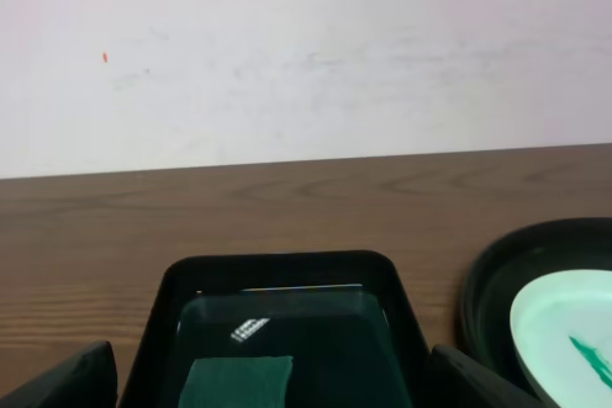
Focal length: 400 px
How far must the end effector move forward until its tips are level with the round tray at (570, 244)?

26.7 cm.

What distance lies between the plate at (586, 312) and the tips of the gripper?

33.0 cm.

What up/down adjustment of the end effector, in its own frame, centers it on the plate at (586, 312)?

12.8 cm down.

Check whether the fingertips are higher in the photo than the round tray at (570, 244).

No.

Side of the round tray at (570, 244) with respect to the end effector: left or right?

Right.

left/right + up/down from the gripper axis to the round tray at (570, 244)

29.1 cm to the right, then 11.7 cm down.

